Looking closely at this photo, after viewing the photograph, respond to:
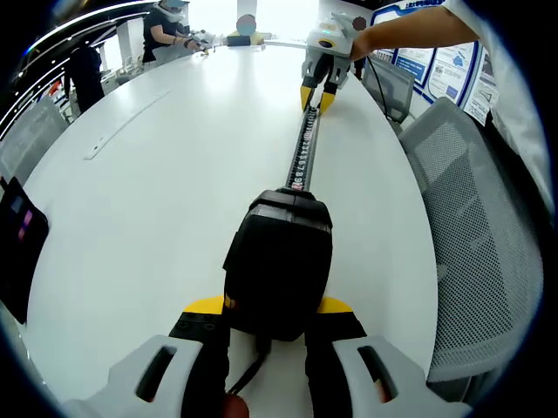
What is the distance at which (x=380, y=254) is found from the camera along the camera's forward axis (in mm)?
164

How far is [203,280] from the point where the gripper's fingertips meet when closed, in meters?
0.067

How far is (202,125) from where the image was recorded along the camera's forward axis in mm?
265

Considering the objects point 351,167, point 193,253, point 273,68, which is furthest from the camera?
point 273,68

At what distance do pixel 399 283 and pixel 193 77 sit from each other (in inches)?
29.28

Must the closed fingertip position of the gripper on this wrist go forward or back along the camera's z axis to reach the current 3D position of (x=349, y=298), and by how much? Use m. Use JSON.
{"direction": "forward", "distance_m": 0.025}

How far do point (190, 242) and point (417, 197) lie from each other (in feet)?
0.990

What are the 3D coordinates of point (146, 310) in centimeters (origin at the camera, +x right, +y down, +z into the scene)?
(-11.3, 8.7, 11.6)

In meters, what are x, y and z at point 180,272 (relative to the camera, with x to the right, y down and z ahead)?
(-0.082, 0.053, 0.141)

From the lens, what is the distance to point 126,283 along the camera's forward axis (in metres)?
0.125

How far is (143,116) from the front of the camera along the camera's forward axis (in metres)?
0.299

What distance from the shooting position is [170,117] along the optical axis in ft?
0.943

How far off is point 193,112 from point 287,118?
0.180m

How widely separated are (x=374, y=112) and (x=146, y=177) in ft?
1.646

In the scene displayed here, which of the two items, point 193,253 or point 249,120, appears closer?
point 193,253

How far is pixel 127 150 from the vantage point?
0.755 feet

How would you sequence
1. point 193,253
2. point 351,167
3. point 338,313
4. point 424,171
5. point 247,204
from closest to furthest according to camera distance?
point 338,313 → point 193,253 → point 247,204 → point 351,167 → point 424,171

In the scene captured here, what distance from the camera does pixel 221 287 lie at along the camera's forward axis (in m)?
0.139

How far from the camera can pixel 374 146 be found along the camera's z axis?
0.271 metres

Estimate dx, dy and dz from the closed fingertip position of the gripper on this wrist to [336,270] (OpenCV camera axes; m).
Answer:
(0.053, -0.006, 0.039)

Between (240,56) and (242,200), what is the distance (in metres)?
1.000

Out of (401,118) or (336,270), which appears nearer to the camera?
(336,270)

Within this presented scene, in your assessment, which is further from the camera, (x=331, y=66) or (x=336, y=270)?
(x=331, y=66)

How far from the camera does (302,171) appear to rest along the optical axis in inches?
7.95

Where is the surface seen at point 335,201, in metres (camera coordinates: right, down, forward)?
(0.067, -0.011, 0.196)

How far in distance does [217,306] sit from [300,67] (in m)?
0.835

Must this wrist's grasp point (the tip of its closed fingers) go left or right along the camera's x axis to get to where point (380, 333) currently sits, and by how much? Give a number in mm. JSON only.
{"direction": "right", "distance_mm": 94}
